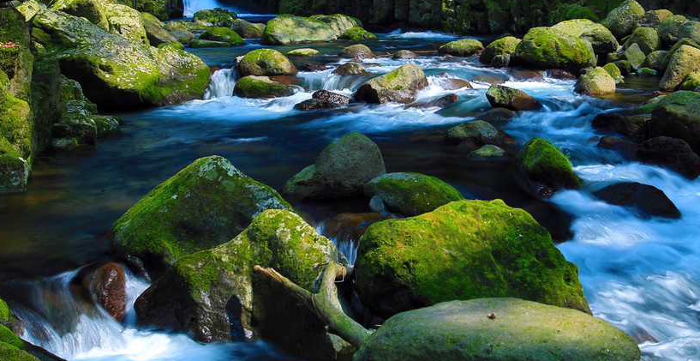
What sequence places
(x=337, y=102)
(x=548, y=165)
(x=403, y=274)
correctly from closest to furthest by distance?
(x=403, y=274) < (x=548, y=165) < (x=337, y=102)

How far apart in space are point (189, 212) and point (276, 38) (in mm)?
18504

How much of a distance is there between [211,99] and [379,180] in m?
8.55

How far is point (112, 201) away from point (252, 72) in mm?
8388

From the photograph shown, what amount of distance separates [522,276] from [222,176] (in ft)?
9.96

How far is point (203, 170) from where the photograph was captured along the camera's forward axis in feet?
21.3

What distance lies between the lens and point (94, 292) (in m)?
5.72

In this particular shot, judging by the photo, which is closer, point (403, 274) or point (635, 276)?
point (403, 274)

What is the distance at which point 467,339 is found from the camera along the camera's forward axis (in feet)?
10.6

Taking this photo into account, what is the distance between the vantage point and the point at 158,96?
45.4 feet

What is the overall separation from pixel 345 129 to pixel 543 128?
3690 mm

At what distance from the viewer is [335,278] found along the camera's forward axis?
529 cm

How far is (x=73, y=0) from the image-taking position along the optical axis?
1622 cm

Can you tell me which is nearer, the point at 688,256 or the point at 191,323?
the point at 191,323

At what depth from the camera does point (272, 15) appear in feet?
141

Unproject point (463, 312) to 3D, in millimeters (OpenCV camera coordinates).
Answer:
(640, 738, 3612)

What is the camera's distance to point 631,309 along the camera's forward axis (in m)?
5.69

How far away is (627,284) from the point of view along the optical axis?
20.2ft

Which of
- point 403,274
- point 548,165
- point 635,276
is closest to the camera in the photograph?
point 403,274

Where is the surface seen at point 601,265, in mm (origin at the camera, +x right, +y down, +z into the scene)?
(2620, 885, 6564)

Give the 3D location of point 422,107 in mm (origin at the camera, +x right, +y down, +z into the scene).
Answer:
(1528, -1518, 13462)

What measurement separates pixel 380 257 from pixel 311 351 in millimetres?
872

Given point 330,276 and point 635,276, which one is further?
point 635,276
